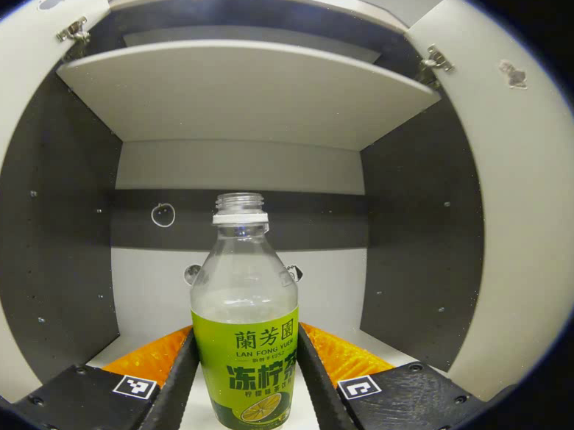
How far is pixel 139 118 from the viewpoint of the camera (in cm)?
27.2

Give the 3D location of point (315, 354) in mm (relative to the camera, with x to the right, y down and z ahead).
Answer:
(18, 80, 99)

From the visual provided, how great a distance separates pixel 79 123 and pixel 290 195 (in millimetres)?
355

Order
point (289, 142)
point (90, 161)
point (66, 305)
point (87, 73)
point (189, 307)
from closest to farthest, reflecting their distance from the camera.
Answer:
1. point (87, 73)
2. point (66, 305)
3. point (90, 161)
4. point (189, 307)
5. point (289, 142)

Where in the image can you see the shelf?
(203,421)

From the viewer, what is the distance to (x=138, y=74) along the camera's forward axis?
0.178 metres

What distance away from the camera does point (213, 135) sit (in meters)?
0.369

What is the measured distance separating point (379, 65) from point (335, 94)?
187 millimetres

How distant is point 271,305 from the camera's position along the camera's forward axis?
0.331ft

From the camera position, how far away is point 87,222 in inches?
9.33

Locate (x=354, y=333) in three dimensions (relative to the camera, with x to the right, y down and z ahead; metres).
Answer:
(0.148, 0.269, 0.412)

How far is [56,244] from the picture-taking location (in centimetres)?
16.2

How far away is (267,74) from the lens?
8.74 inches

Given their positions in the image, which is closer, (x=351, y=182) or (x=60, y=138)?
(x=60, y=138)

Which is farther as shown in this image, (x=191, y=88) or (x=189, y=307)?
(x=189, y=307)

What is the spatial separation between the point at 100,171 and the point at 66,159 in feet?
0.317

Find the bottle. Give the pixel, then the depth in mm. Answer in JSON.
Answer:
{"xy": [244, 322], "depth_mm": 94}

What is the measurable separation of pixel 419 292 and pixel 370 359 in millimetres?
253

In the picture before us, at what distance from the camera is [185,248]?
1.137ft
